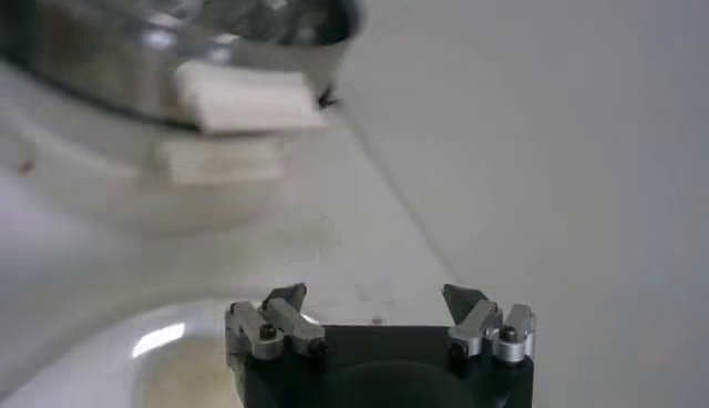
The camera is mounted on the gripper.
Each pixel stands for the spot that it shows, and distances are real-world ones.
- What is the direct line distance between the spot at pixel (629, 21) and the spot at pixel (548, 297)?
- approx 11.7 inches
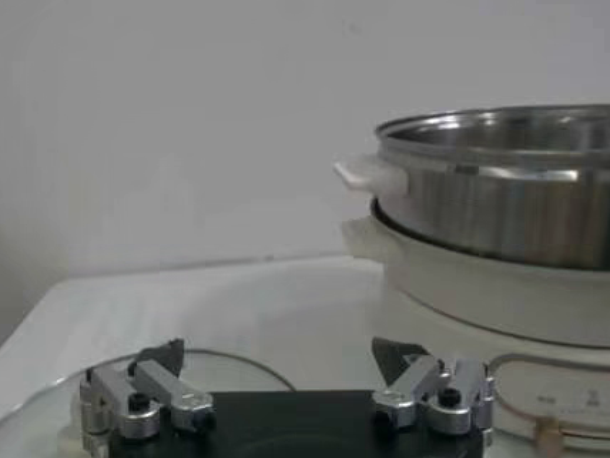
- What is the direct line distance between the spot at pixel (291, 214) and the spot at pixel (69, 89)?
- approx 14.2 inches
